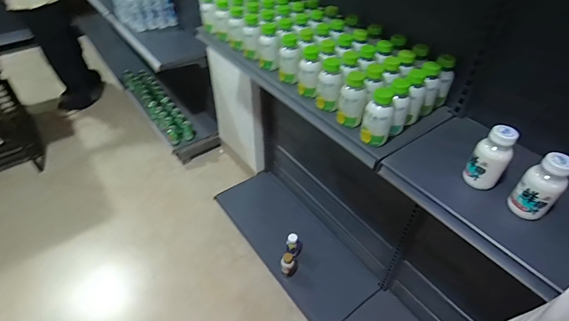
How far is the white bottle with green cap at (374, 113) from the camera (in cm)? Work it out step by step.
Edges: (384, 86), (371, 146)
True size ≈ 13.1 cm
Size in pixels = sqrt((384 - 371)^2 + (146 - 86)^2) = 61 px
Focal length ≈ 340 px
Distance = focal length * true size / size in pixels = 340 * 13.1 / 61 = 73.0 cm
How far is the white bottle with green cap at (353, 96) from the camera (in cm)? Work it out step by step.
Edges: (357, 70), (347, 127)
True size ≈ 13.2 cm
Size in pixels = sqrt((357 - 347)^2 + (127 - 70)^2) = 58 px
Distance = focal length * true size / size in pixels = 340 * 13.2 / 58 = 77.4 cm
